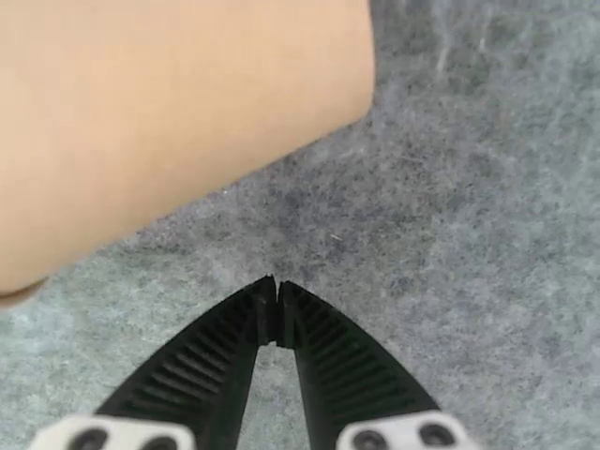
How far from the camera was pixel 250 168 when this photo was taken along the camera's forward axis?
3.55 inches

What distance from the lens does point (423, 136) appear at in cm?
12.7

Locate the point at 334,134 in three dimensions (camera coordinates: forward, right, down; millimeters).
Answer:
(126, 7, -27)

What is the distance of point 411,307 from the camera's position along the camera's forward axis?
141 millimetres

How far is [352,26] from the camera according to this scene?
0.07 metres

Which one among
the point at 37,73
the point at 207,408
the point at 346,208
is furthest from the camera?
the point at 346,208

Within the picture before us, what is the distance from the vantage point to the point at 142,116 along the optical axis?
0.07 meters

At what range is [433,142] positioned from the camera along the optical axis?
128 millimetres

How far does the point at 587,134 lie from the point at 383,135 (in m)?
0.06

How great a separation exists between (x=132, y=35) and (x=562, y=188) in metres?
0.13

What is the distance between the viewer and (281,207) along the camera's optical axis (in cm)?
13.1

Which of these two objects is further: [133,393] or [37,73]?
[133,393]

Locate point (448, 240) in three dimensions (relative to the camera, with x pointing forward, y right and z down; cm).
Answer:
(13.6, 4.5, 0.5)

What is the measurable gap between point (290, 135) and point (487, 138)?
7.2 cm

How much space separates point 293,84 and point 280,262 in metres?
0.07

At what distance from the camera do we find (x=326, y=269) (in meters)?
0.14

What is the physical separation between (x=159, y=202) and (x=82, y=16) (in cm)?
3.4

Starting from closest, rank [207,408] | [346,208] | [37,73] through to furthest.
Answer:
[37,73] → [207,408] → [346,208]

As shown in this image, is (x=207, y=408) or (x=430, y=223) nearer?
(x=207, y=408)

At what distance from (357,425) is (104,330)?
0.10 metres

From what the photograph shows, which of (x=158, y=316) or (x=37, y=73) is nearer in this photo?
(x=37, y=73)

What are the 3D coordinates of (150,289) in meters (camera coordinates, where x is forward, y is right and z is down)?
(0.136, -0.051, 0.020)

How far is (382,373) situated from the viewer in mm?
91
